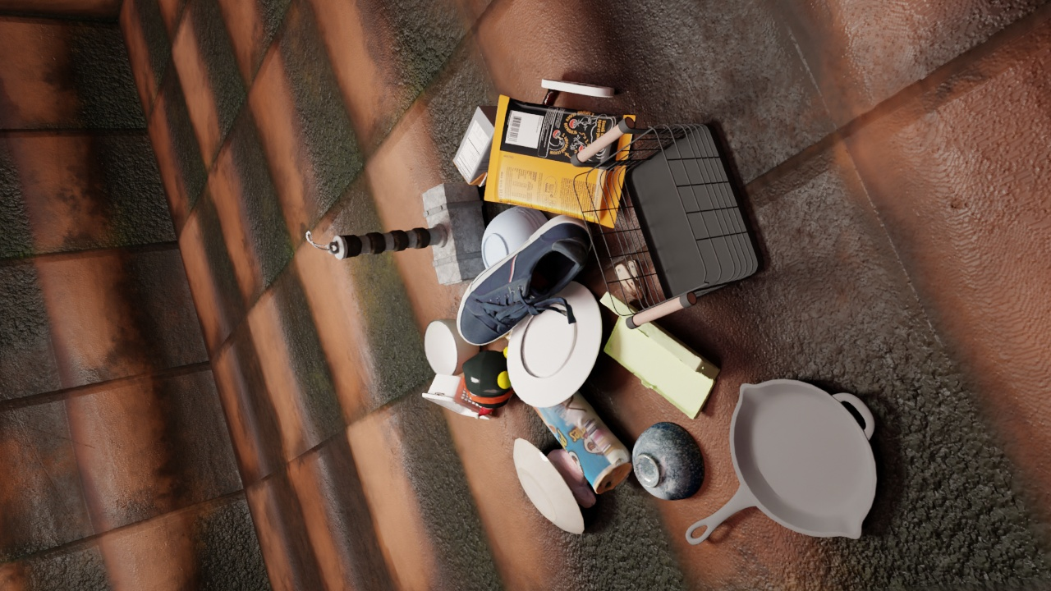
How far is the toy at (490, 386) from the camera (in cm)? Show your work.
Edge pixels: (486, 350), (486, 415)
True size ~ 11.7 cm
Size in the image = 415 - 350 = 65 px
Focal length ~ 750 px
Distance from the camera = focal length * true size / size in the image = 750 * 11.7 / 65 = 135.0 cm
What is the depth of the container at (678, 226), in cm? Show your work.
Edge pixels: (676, 124), (676, 311)
True size ~ 24.0 cm
Size in the image = 311 - 124 = 187 px
Distance from the camera = focal length * true size / size in the image = 750 * 24.0 / 187 = 96.3 cm
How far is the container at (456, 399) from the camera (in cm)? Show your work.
Edge pixels: (431, 383), (491, 411)
True size ~ 12.3 cm
Size in the image = sqrt((491 - 431)**2 + (411 - 383)**2) = 66 px
Distance from the camera = focal length * true size / size in the image = 750 * 12.3 / 66 = 139.8 cm
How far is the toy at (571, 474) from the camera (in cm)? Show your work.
Edge pixels: (554, 449), (592, 506)
True size ~ 11.4 cm
Size in the image = sqrt((592 - 554)**2 + (506 - 449)**2) = 69 px
Distance from the camera = focal length * true size / size in the image = 750 * 11.4 / 69 = 123.9 cm
